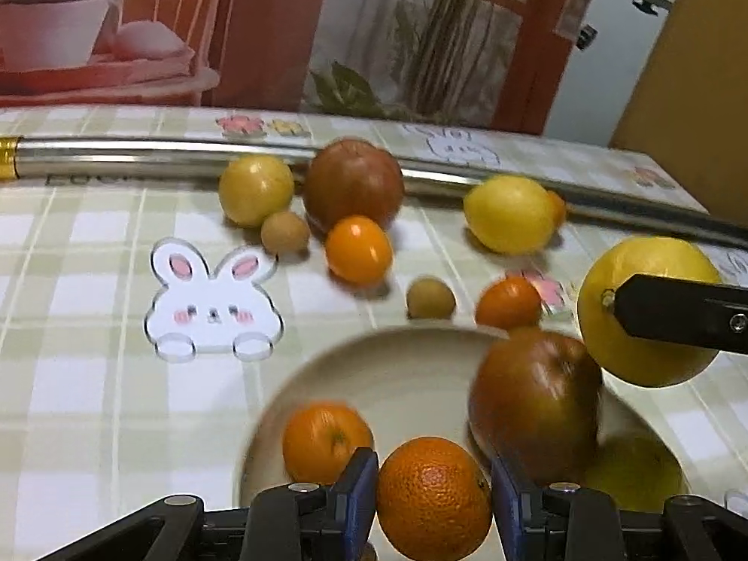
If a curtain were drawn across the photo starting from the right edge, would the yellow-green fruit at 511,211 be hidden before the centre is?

Yes.

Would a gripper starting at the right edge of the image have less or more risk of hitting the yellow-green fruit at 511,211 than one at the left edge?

More.

